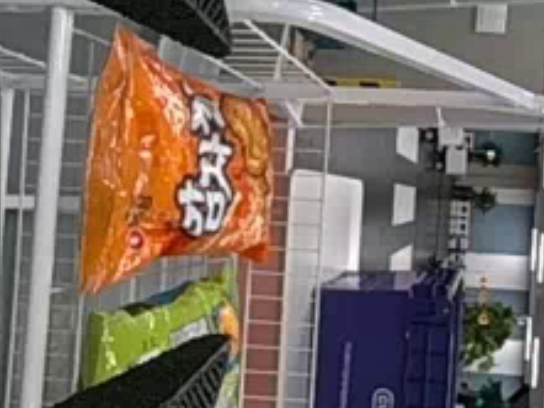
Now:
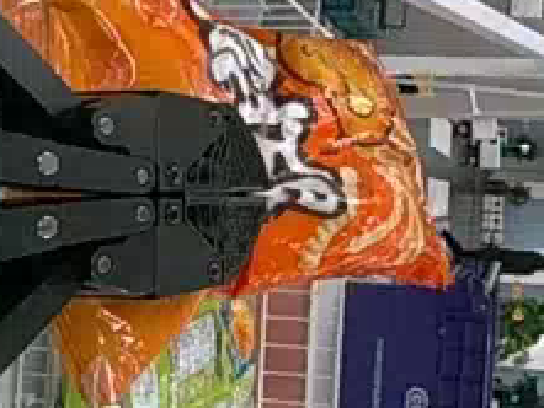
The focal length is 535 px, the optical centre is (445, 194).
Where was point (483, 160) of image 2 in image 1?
[449, 166]
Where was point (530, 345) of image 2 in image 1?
[495, 350]
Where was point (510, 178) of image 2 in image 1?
[477, 183]
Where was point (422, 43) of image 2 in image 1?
hidden
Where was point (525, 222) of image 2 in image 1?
[492, 227]
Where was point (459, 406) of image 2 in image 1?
[424, 406]
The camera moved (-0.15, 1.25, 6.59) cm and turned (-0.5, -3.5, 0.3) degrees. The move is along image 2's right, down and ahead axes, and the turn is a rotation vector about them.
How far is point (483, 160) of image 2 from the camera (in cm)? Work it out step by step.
Match in image 1: (449, 166)
Lens distortion: small
Corrected for the turn = (449, 166) rotated by (0.5, 3.5, -0.3) degrees = (482, 161)
Disparity in x = 482 - 483 = -1 px, too small to triangulate
Depth by eye ≈ 830.6 cm
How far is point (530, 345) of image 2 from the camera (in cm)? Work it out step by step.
Match in image 1: (495, 350)
Lens distortion: small
Corrected for the turn = (495, 350) rotated by (0.5, 3.5, -0.3) degrees = (529, 346)
Disparity in x = 529 - 530 = -1 px, too small to triangulate
Depth by eye ≈ 844.2 cm
